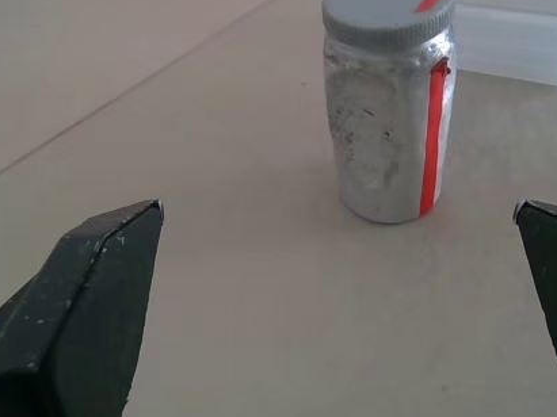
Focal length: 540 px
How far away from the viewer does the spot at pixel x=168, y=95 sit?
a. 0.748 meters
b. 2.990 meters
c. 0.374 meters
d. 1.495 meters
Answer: c.
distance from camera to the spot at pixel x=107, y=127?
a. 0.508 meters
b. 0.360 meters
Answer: b.
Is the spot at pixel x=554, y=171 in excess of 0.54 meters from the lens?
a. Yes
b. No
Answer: b.
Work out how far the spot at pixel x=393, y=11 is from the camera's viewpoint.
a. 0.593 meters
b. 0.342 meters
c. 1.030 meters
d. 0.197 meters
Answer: d.
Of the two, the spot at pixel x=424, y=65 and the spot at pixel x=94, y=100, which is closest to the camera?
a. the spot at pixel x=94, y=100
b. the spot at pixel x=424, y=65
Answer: b.
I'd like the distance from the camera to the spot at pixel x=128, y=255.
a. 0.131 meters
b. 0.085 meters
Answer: b.
